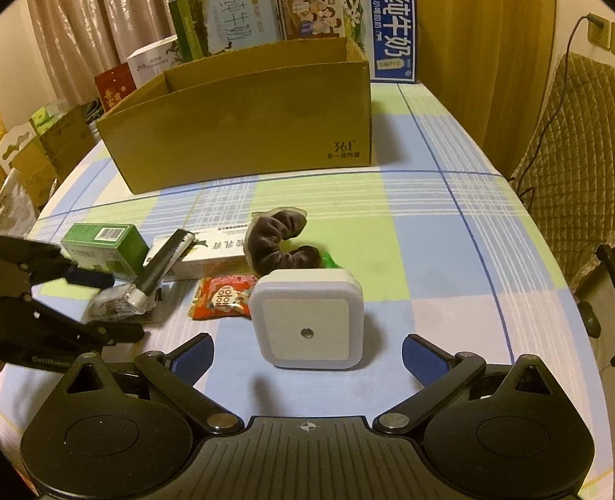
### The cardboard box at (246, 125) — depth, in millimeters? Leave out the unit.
299

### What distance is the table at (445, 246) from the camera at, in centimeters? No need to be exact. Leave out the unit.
25

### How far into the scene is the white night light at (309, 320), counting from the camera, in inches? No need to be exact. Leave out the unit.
6

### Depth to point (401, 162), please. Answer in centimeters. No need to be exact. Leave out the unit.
34

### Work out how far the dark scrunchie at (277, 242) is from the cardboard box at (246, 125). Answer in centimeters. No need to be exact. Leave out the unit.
17

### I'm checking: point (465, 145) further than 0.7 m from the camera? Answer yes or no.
no

